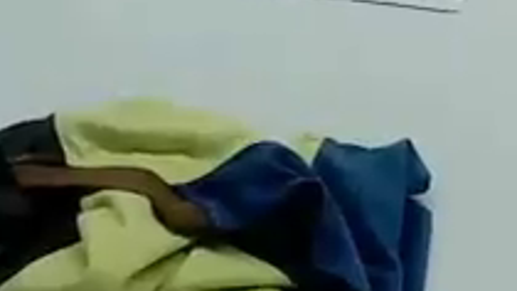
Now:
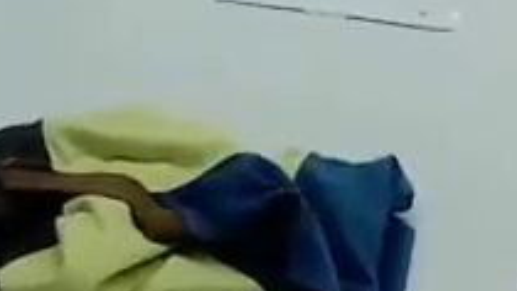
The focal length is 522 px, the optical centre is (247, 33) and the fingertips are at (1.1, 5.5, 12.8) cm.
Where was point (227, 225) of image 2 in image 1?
[249, 215]
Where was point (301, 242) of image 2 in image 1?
[324, 230]
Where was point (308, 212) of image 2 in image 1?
[330, 200]
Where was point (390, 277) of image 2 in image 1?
[411, 260]
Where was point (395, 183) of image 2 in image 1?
[411, 167]
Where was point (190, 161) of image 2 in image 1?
[207, 152]
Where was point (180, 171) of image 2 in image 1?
[198, 162]
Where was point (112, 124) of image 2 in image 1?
[124, 116]
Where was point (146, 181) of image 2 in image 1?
[164, 173]
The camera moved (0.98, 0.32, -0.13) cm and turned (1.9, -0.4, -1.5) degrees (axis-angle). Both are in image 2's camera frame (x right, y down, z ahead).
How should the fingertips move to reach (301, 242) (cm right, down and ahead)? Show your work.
Same point in image 1: (324, 230)
Lens distortion: too large to triangulate
Estimated depth ~ 21.9 cm
Right of the camera ~ 2.4 cm
Down from the camera ~ 9.3 cm
From the fingertips = (right, down, depth) - fingertips = (2.4, 9.3, 21.9) - (1.1, 5.5, 12.8) = (1.3, 3.8, 9.1) cm
Is that point where the fingertips would close? no
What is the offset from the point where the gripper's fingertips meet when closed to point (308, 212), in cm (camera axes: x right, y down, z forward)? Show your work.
Same point in image 1: (330, 200)
Lens distortion: small
With the camera's turn undone = (330, 200) rotated by (-1.9, 0.4, 1.5) degrees = (330, 222)
Shift in x = 330 - 308 = 22 px
Pixels from centre = 330 - 247 = 83 px
Depth = (focal length * move right - pixels from centre * move ahead) / shift = (522 * 0.98 - 83 * (-0.13)) / 22 = (511.56 - (-10.79)) / 22 = 522.35 / 22 = 23.7 cm
Right of the camera ~ 2.9 cm
Down from the camera ~ 8.5 cm
From the fingertips = (right, down, depth) - fingertips = (2.9, 8.5, 23.7) - (1.1, 5.5, 12.8) = (1.8, 3.0, 10.9) cm
Is that point where the fingertips would close? no
